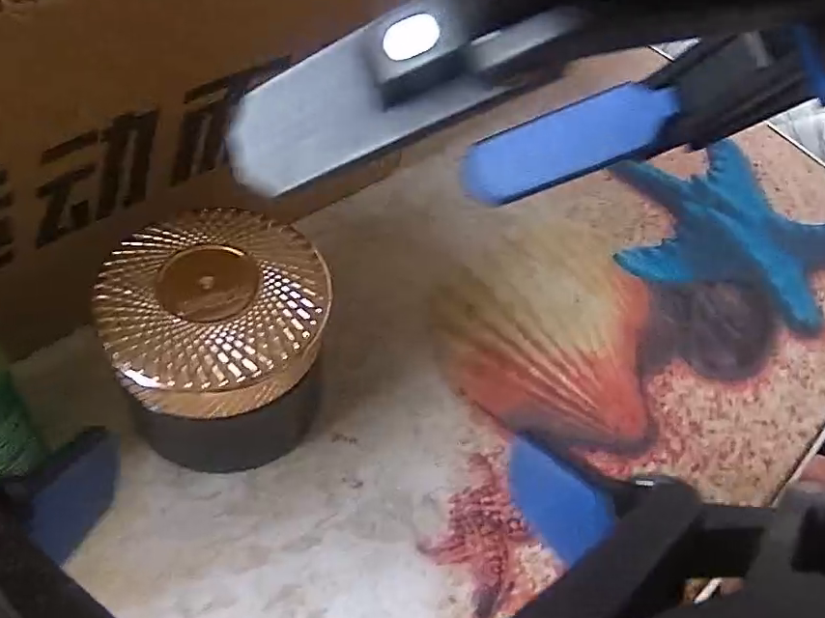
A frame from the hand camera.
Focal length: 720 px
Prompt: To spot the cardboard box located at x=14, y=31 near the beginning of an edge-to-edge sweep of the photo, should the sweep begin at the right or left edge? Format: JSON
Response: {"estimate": "left"}

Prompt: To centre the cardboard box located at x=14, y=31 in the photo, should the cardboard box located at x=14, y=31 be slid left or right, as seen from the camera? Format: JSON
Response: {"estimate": "right"}

